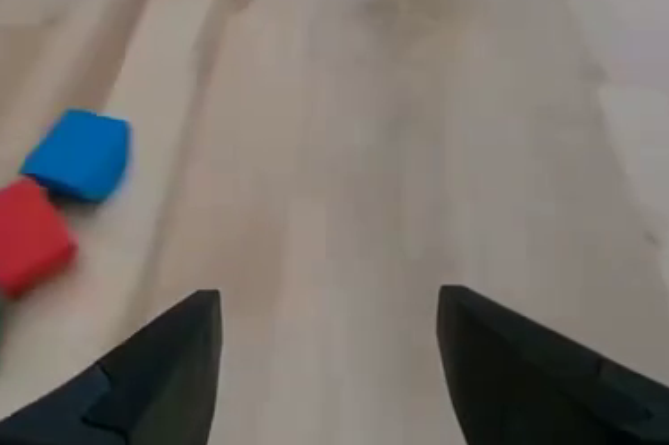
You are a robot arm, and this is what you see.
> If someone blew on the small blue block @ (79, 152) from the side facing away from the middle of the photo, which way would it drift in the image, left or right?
right
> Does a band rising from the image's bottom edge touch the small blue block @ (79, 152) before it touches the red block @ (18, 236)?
no
